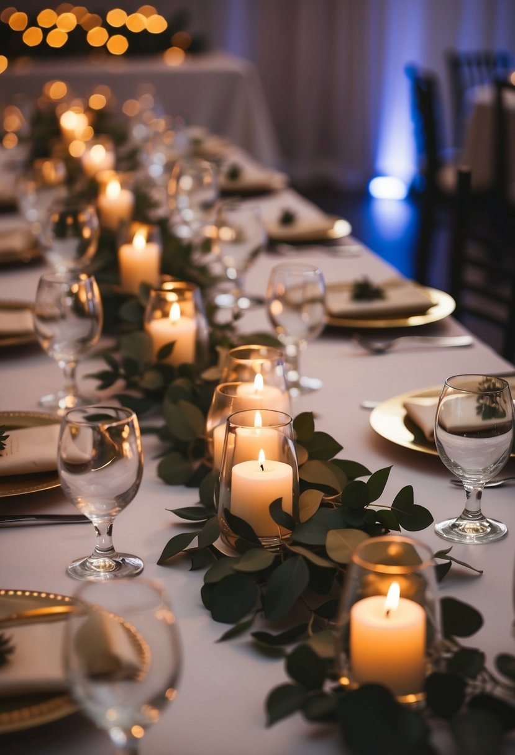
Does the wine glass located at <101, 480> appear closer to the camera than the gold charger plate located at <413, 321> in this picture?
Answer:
Yes.
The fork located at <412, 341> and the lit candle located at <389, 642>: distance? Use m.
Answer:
Just about 1.013m.
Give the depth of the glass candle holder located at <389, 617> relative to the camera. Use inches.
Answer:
Around 42.9in.
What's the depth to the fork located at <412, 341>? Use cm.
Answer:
Roughly 205.6cm from the viewpoint.
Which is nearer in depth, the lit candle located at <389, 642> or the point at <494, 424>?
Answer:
The lit candle located at <389, 642>.
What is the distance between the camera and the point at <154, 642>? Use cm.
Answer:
Maybe 99.6cm.
